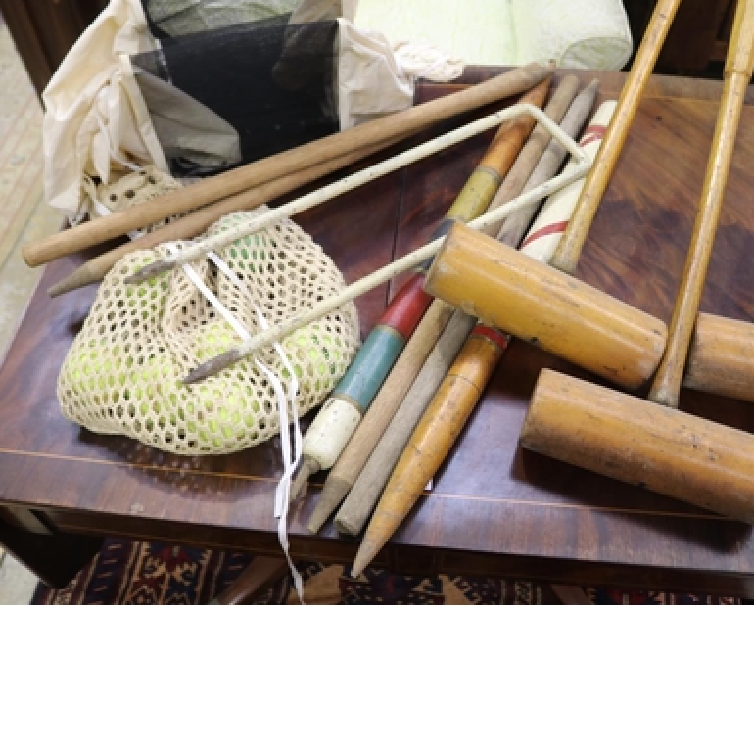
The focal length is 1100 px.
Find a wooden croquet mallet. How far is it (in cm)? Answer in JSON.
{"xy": [657, 422], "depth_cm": 89.2}
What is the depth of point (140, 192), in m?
1.087
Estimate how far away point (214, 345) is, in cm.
91.6
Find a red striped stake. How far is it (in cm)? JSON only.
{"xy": [465, 377], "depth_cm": 93.4}
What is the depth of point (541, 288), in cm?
92.6
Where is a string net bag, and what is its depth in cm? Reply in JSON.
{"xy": [202, 329], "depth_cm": 92.8}
